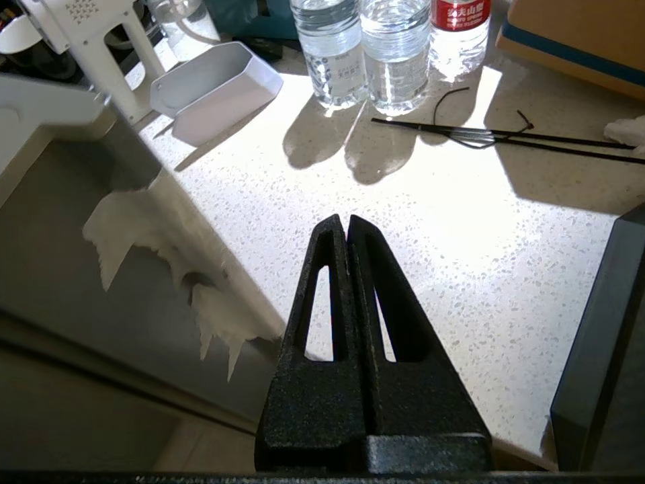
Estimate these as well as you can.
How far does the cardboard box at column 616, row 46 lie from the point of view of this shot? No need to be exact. About 40 cm
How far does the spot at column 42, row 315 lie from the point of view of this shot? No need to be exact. About 12 cm
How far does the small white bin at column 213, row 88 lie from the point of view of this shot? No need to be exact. About 55 cm
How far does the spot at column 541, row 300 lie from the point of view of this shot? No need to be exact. About 38 cm
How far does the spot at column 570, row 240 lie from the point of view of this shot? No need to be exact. About 40 cm
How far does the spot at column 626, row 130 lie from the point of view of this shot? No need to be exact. About 42 cm
